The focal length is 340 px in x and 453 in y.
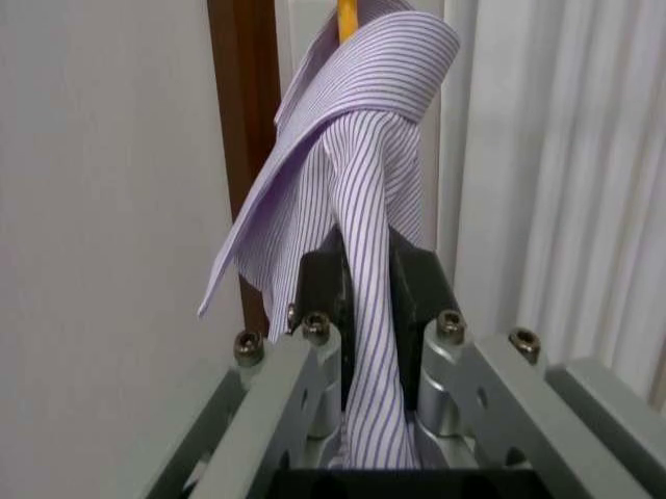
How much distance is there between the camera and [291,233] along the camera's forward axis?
155mm

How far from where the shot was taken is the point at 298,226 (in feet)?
0.495

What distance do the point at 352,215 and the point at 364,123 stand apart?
0.104ft

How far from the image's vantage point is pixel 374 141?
0.417 ft

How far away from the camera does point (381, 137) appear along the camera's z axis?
0.130 metres

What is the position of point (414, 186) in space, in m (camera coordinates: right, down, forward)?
(0.037, -0.021, 0.146)

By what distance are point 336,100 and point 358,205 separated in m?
0.040

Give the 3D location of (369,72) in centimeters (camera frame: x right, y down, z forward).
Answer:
(1.6, -5.4, 13.6)

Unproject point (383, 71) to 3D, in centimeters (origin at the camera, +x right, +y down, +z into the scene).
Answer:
(2.1, -5.4, 13.5)

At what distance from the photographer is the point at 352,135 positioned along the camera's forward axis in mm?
130

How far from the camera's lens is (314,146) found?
0.465 ft

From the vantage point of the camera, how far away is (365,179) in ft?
0.397

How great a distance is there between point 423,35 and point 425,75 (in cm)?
1.2

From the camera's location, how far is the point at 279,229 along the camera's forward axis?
0.535 feet

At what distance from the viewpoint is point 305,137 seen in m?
0.146
